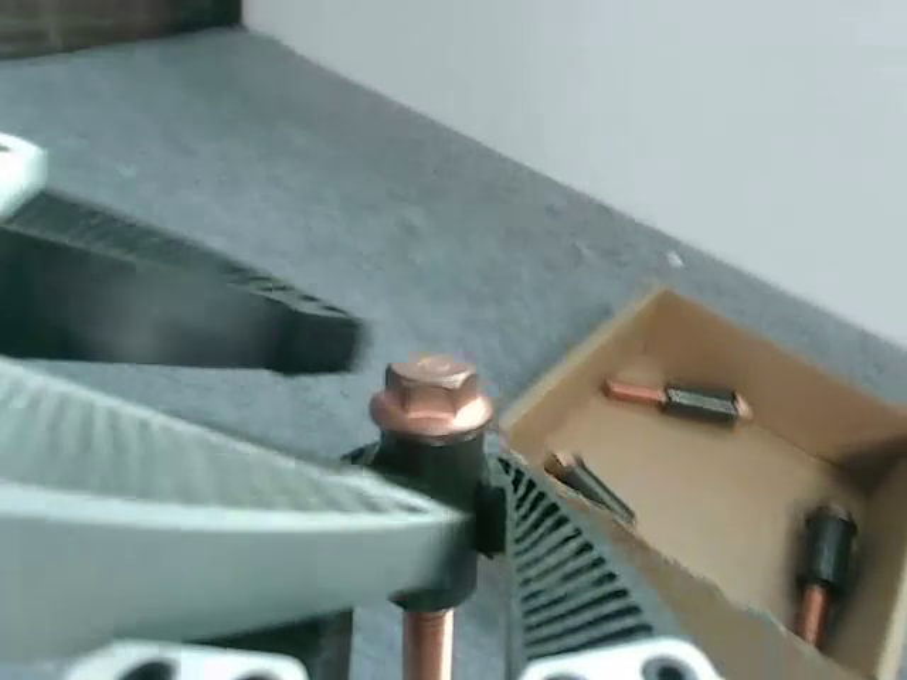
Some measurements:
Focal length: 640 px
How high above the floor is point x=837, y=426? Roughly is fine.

4 cm.

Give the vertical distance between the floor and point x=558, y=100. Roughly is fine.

8 cm.

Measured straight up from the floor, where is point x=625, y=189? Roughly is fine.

3 cm.

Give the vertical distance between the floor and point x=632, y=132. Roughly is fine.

7 cm.

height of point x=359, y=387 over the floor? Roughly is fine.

0 cm.

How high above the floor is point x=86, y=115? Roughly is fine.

0 cm.

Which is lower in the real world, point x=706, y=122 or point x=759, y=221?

Point x=759, y=221.

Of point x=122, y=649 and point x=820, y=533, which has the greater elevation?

Point x=122, y=649.

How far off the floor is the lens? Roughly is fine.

24 cm.

